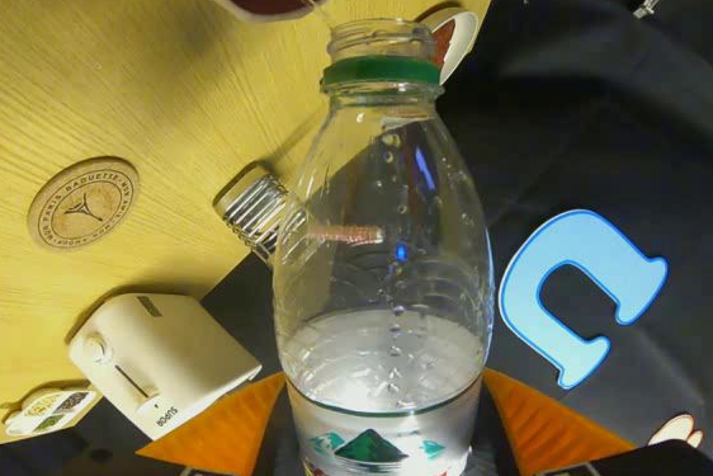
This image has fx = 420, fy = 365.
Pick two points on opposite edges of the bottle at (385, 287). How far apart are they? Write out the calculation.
Physical size ≈ 5.7 cm
Opposite edges: (275, 297), (491, 279)
Size in pixels = sqrt((491 - 275)^2 + (297 - 279)^2) = 217 px
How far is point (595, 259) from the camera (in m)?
0.674
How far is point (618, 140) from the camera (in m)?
0.748
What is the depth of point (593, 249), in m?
0.680
